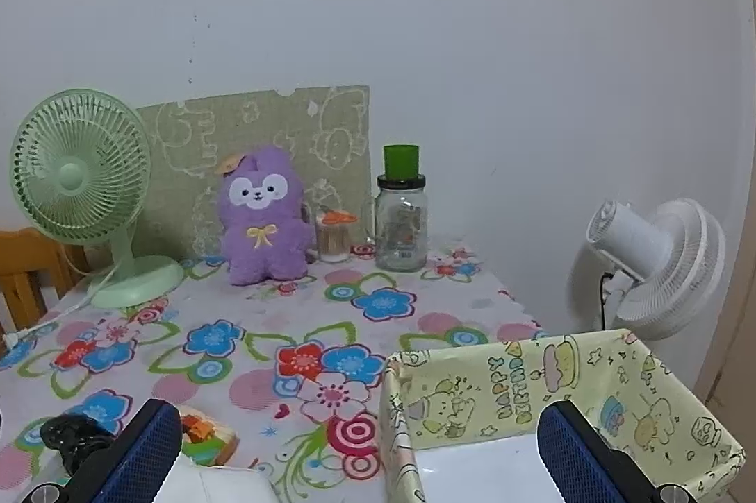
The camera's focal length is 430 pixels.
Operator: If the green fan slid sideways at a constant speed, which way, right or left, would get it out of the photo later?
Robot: Right
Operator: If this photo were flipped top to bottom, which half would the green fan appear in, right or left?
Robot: Left
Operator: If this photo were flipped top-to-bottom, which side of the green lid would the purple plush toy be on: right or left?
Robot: Left
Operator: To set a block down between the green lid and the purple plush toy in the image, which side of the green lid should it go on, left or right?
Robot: Left
